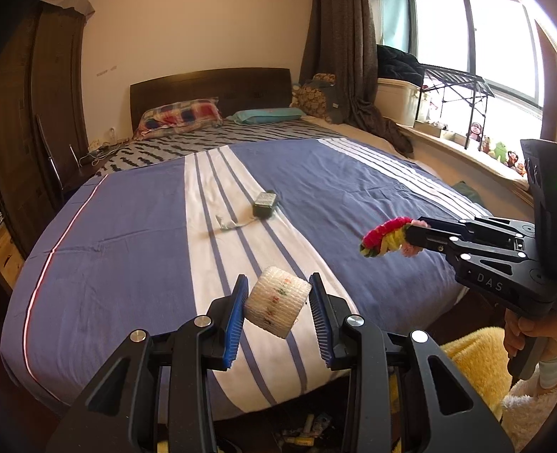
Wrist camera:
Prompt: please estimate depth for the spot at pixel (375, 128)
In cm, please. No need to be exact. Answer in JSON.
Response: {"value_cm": 122}

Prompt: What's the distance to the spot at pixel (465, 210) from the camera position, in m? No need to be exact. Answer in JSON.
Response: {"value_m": 0.48}

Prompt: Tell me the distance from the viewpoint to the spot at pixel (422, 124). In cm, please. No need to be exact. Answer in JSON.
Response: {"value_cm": 107}

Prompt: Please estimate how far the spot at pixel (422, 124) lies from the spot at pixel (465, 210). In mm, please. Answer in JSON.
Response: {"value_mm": 917}

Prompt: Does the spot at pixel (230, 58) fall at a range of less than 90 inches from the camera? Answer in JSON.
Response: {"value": true}

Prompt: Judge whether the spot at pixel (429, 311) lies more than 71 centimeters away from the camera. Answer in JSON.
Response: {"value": false}

